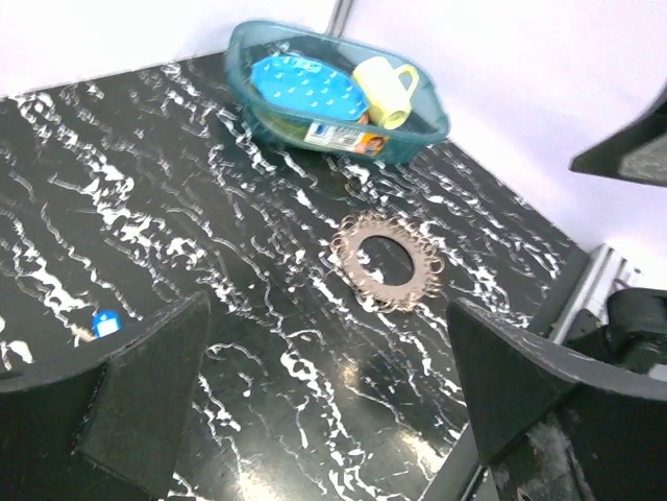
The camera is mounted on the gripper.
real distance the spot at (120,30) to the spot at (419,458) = 69.2 centimetres
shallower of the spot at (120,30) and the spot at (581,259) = the spot at (120,30)
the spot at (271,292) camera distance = 48.6 centimetres
